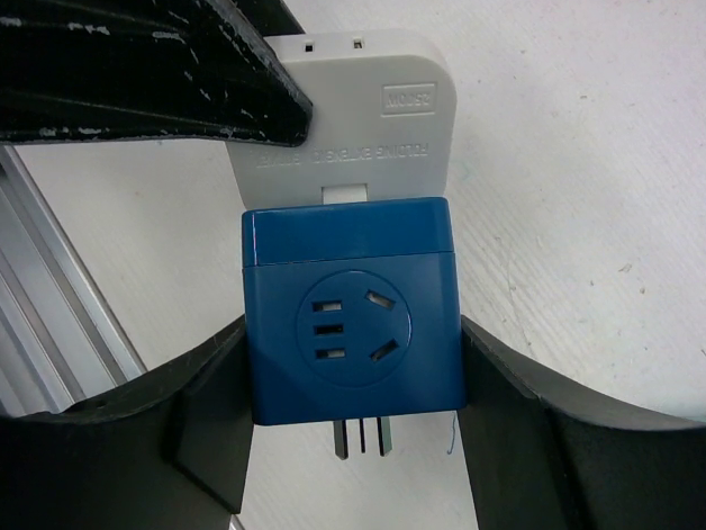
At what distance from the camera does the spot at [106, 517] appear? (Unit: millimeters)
62mm, roughly.

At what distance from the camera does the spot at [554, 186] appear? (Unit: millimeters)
250mm, roughly.

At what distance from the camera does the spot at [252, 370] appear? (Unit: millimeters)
117mm, roughly.

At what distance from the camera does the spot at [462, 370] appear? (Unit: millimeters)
122mm, roughly.

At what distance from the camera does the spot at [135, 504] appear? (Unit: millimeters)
67mm, roughly.

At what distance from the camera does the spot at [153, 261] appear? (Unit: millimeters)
279mm, roughly.

